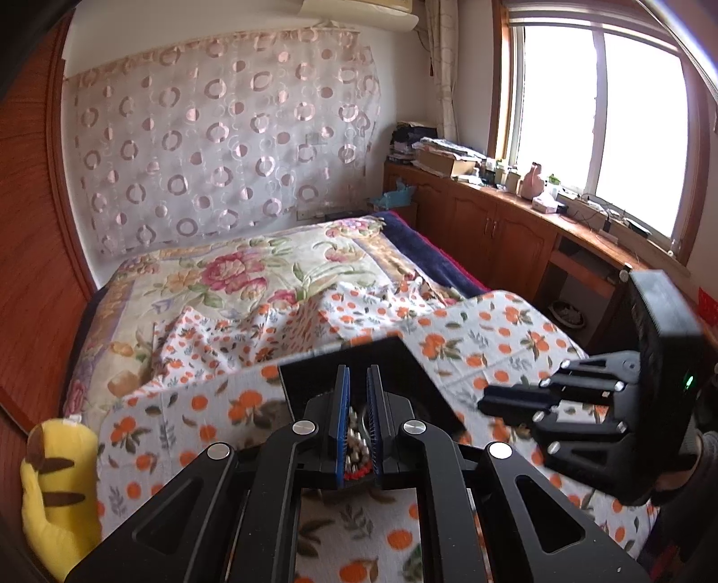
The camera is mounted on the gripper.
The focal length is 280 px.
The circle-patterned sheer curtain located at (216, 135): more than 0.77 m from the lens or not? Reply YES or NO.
YES
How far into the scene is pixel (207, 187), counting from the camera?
1.57 m
